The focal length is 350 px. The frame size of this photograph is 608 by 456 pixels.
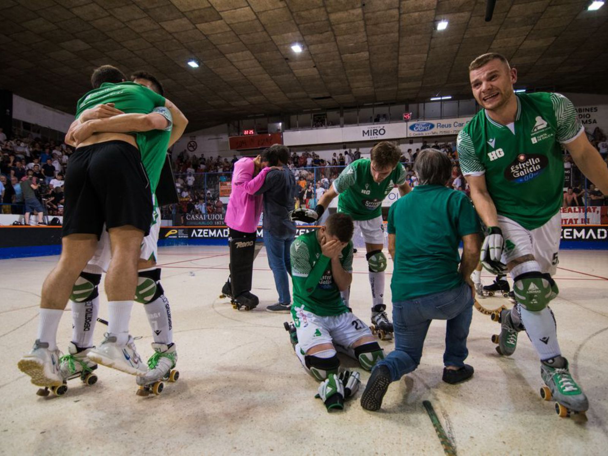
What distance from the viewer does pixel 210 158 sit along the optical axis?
71.7 feet

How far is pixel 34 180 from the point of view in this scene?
33.8 ft

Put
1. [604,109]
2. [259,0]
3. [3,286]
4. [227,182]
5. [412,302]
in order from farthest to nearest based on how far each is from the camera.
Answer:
[604,109]
[227,182]
[259,0]
[3,286]
[412,302]

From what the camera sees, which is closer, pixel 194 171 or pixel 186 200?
pixel 186 200

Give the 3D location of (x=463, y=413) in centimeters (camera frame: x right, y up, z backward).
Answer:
(68, -79, -150)

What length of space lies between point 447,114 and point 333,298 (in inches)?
762

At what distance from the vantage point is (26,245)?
9.13 meters

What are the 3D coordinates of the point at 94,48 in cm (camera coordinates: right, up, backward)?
(-698, 598, -1173)

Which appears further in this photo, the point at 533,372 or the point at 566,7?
the point at 566,7

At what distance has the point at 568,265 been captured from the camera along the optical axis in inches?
257

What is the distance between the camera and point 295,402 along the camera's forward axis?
1.62m

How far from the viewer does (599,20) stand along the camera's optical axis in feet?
34.7

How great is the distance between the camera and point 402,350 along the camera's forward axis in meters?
1.71

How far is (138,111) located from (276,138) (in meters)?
19.1

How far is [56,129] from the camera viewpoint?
59.4ft

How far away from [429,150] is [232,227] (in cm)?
235

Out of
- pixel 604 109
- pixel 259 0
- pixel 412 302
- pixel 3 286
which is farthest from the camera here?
pixel 604 109

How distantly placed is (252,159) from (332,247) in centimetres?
218

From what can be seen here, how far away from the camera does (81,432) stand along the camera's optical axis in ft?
4.52

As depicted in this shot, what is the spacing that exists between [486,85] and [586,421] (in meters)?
1.55

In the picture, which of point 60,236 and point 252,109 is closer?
point 60,236

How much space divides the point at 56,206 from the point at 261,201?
406 inches

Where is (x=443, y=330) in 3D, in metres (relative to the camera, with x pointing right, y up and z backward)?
(1.09, -0.80, -2.77)
